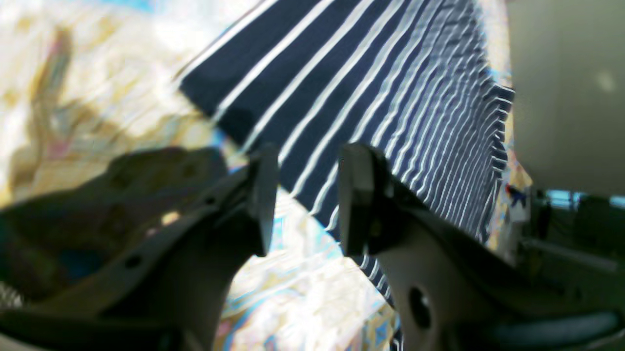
### Order the striped T-shirt at pixel (365, 98) and the point at (563, 269) by distance to the camera: which is closest? Answer in JSON.
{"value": "striped T-shirt at pixel (365, 98)"}

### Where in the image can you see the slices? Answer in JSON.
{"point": null}

### quick q: the point at (377, 63) farther from cam than the point at (269, 272)? Answer in JSON.
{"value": true}

